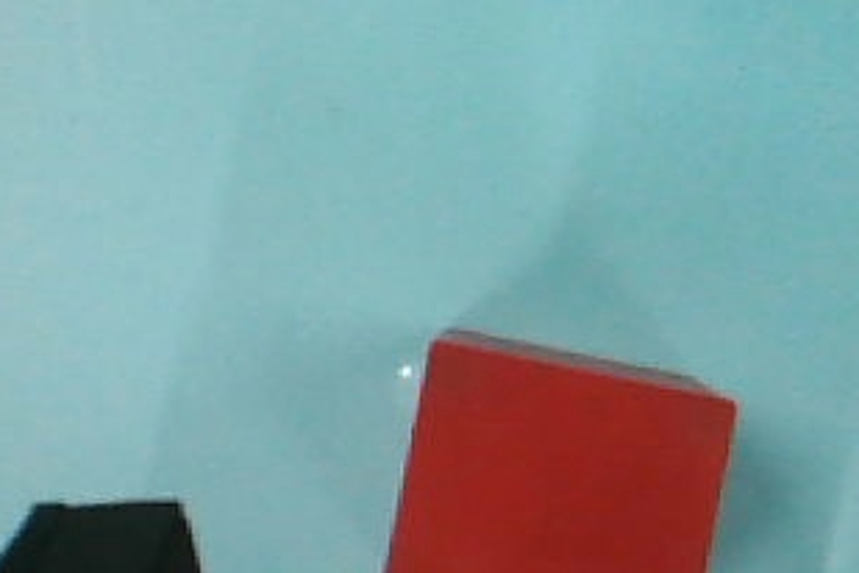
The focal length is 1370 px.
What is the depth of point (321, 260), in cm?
19.4
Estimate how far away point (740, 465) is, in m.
0.192
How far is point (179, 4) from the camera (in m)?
0.196
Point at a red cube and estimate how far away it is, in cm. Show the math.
Location: (565, 474)
Opposite edges: (404, 488), (709, 550)
Size in pixels = sqrt((709 - 404)^2 + (550 - 488)^2) = 311 px
True size: about 3.5 cm
Distance = focal length * true size / size in pixels = 1370 * 3.5 / 311 = 15.4 cm
